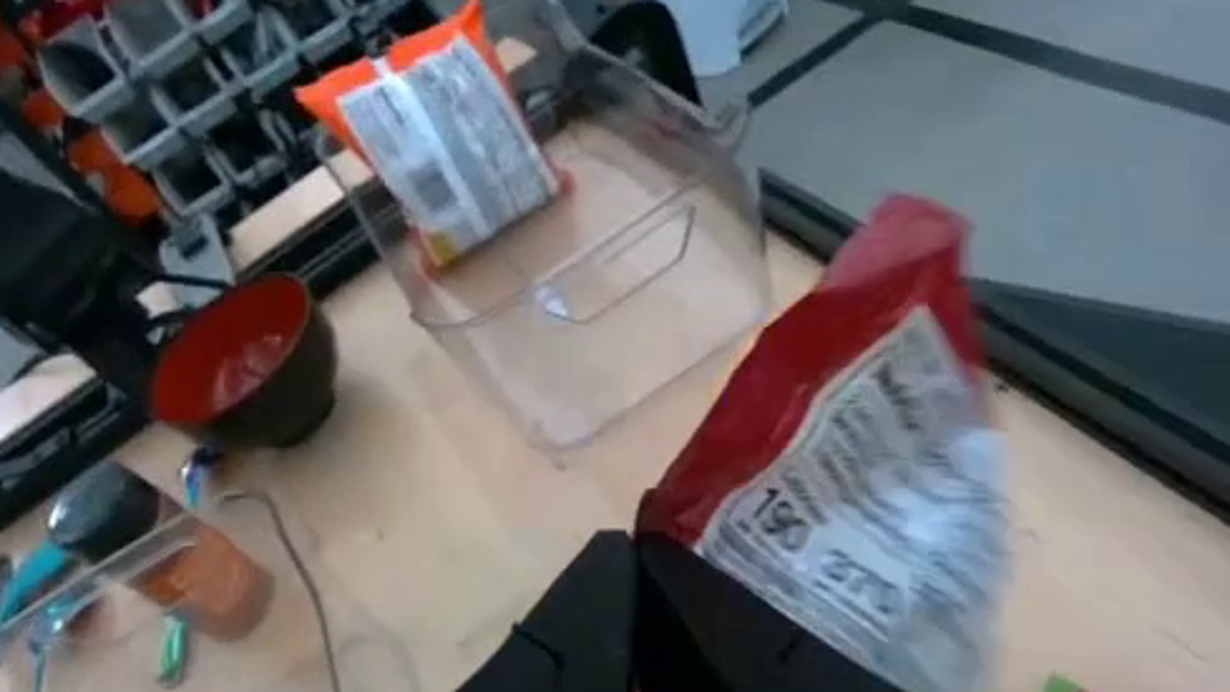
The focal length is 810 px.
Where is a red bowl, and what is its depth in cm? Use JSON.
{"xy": [262, 318], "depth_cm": 49.7}
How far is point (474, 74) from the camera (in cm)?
46.5
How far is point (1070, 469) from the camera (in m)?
0.30
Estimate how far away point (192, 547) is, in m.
0.38
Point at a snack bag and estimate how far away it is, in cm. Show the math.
Location: (413, 106)
Opposite edges: (388, 51), (485, 239)
Apparent size = sqrt((485 - 388)^2 + (239 - 51)^2) = 212 px
Real size: about 12.1 cm
Distance from the camera = focal length * real size / apparent size = 810 * 12.1 / 212 = 46.2 cm
